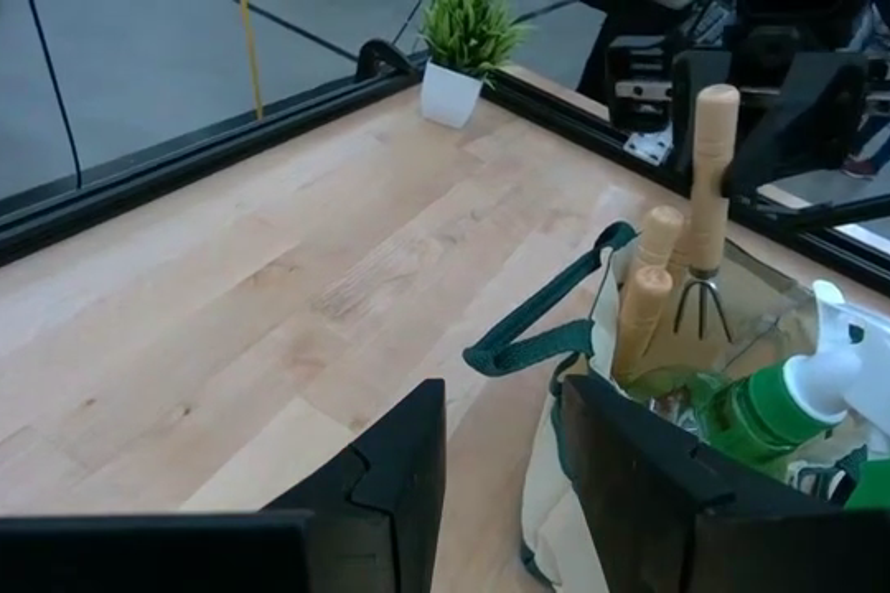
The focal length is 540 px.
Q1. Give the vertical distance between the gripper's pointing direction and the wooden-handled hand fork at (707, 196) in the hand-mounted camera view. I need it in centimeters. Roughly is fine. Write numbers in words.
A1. up two centimetres

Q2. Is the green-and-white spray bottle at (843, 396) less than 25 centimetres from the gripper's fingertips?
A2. yes

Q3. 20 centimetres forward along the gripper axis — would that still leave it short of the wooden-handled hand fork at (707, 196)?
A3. no

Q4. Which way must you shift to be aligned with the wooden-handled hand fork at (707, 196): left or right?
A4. right

